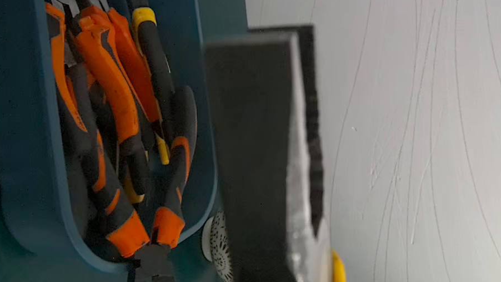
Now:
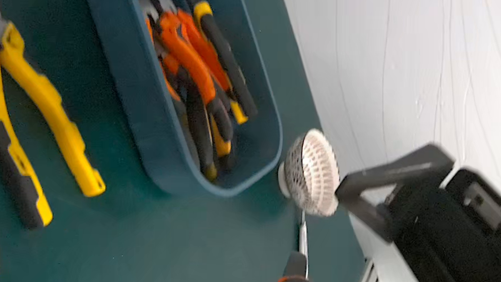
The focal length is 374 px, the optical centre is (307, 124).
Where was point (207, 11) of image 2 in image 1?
[149, 19]
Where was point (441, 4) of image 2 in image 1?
[412, 74]
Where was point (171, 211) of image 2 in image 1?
[35, 277]
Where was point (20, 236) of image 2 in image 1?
out of view
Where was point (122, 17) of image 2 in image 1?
out of view
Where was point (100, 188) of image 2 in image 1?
out of view
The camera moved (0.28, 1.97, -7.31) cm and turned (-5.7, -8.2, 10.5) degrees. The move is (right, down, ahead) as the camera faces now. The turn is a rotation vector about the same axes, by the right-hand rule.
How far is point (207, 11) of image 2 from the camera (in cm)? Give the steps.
In image 1: (149, 19)
Lens distortion: small, but non-square pixels can throw off triangulation
Estimated depth: about 39.6 cm
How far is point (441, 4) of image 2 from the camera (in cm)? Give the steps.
In image 1: (412, 74)
Lens distortion: small, but non-square pixels can throw off triangulation
Estimated depth: about 63.2 cm
